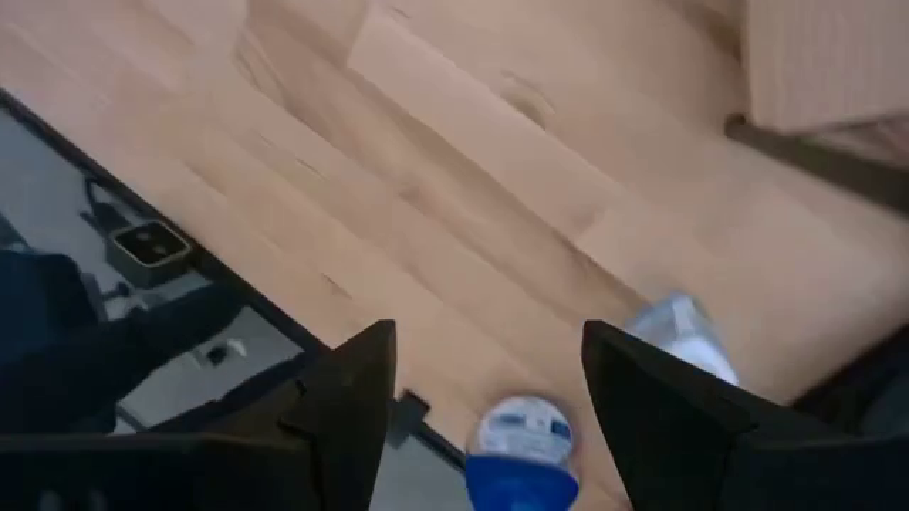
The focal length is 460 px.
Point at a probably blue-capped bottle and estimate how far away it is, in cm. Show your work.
Pixel: (521, 480)
Endpoints: (467, 453), (571, 453)
Span in the image = 571 − 467 = 104 px
Actual span ≈ 6.4 cm
Distance = focal length × actual span / span in the image = 460 × 6.4 / 104 = 28.3 cm
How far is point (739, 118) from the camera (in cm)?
24.2
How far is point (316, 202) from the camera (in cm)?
34.3
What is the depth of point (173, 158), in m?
0.371
